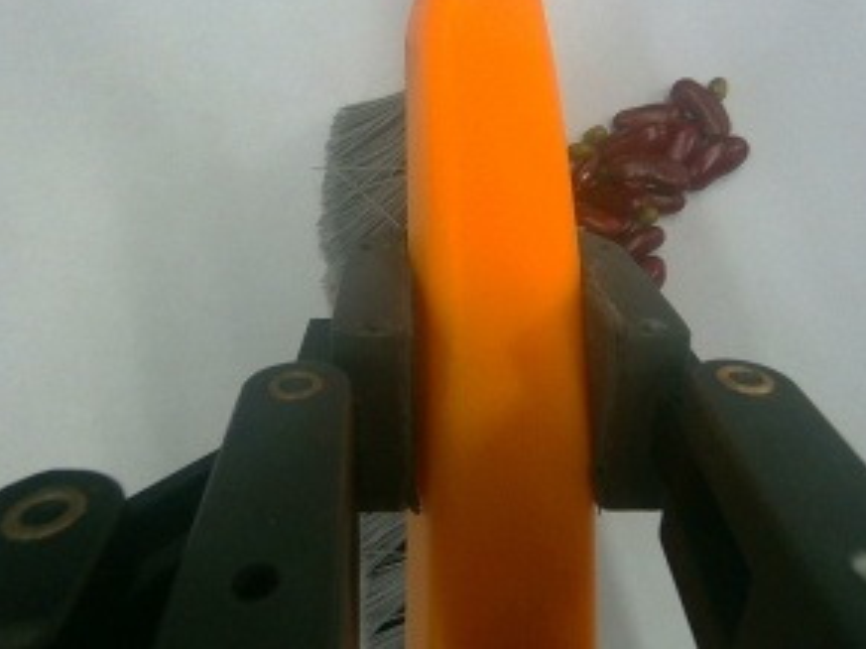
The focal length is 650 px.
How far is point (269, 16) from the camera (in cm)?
17.0
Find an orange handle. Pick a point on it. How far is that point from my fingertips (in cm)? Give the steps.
Where the fingertips would meet: at (484, 329), depth ~ 11.2 cm
Orange handle: at (501, 582), depth ~ 7.8 cm
Ahead = object depth - fingertip depth = 7.8 - 11.2 = -3.4 cm
Right of the fingertips ~ -0.1 cm
Down from the fingertips ~ 2.8 cm
Distance = sqrt(ahead**2 + right**2 + down**2) = sqrt((-3.4)**2 + (-0.1)**2 + 2.8**2) = 4.4 cm
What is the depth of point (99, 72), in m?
0.17
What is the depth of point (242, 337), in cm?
15.2
